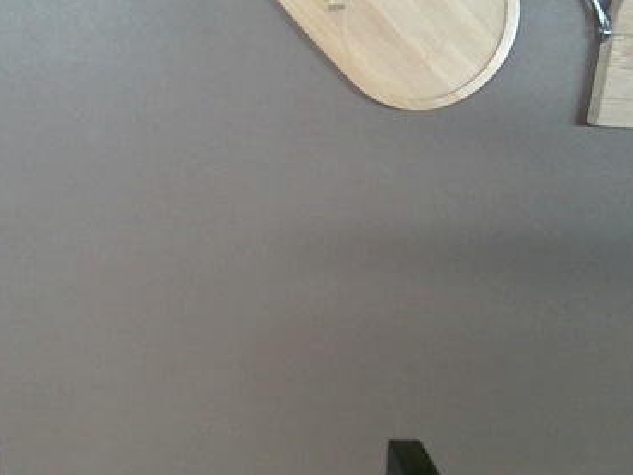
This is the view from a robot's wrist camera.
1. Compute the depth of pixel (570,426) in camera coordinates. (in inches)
23.7 inches.
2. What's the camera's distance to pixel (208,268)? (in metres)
0.536 metres.
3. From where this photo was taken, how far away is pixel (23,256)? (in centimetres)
52.0 centimetres.
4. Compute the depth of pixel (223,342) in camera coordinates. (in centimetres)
55.5 centimetres.
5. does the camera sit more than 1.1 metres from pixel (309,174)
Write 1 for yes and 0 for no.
0
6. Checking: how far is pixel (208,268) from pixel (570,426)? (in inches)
13.3 inches.
